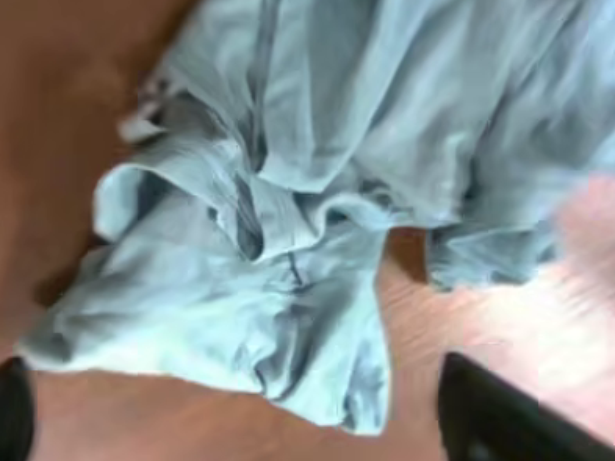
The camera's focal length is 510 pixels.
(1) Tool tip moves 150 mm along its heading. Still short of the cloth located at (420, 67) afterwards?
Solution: yes
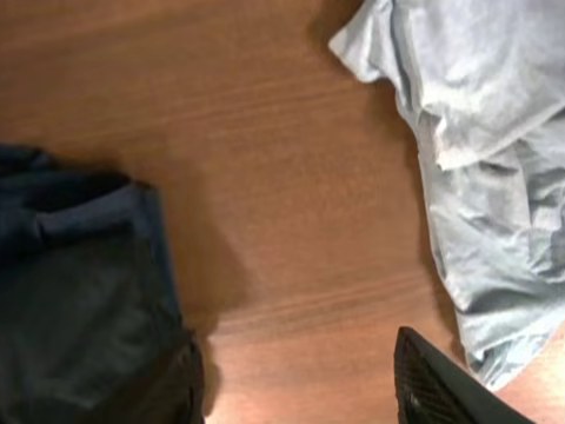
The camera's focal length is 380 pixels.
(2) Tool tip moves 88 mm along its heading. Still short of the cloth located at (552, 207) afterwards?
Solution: yes
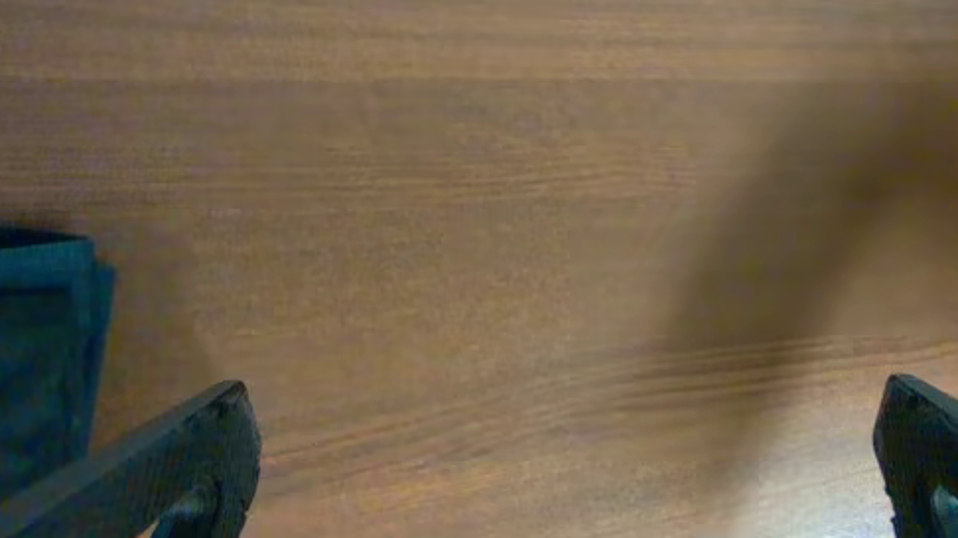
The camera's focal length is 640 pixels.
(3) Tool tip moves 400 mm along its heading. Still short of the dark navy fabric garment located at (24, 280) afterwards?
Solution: no
